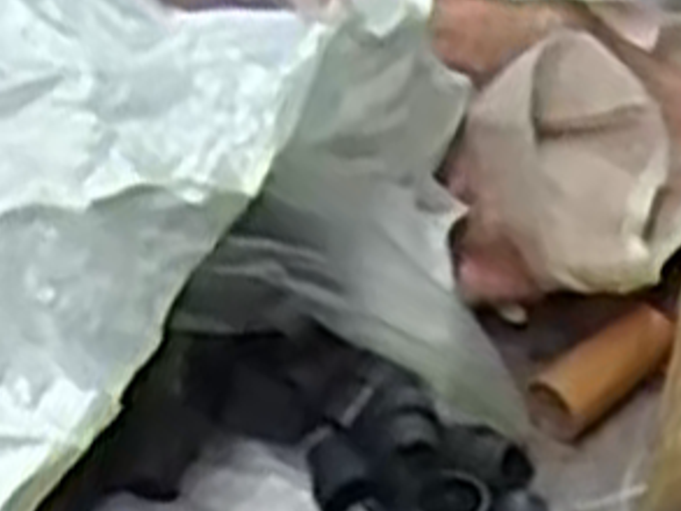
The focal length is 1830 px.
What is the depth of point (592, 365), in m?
0.540
